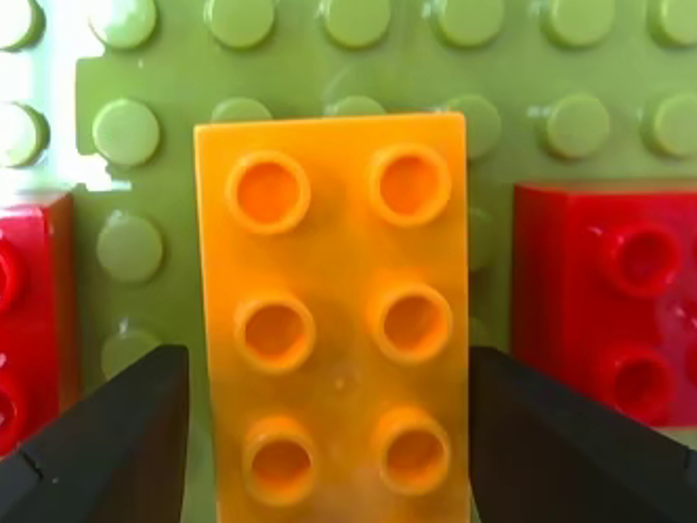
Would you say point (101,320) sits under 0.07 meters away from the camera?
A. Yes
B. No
B. No
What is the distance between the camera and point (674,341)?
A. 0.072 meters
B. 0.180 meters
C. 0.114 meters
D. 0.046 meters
C. 0.114 meters
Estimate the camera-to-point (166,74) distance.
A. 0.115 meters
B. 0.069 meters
A. 0.115 meters
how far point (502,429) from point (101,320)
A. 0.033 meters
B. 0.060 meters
B. 0.060 meters
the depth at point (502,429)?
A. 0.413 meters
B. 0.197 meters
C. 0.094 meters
C. 0.094 meters
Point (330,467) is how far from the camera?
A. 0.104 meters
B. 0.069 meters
A. 0.104 meters
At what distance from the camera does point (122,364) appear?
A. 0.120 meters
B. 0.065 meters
A. 0.120 meters
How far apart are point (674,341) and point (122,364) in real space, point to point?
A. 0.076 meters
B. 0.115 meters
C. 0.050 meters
A. 0.076 meters
